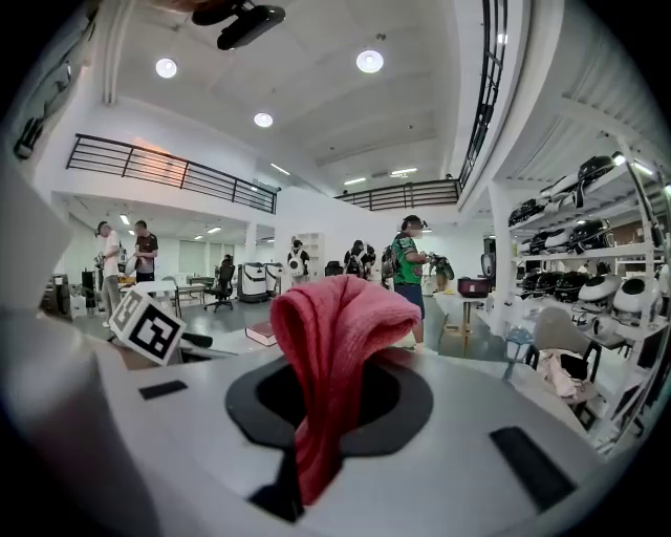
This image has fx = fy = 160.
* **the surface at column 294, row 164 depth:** 5.21 meters
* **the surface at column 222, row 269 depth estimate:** 3.03 meters
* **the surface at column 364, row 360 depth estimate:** 0.08 meters
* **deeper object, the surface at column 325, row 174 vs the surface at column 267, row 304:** the surface at column 325, row 174
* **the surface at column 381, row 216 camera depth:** 3.44 meters
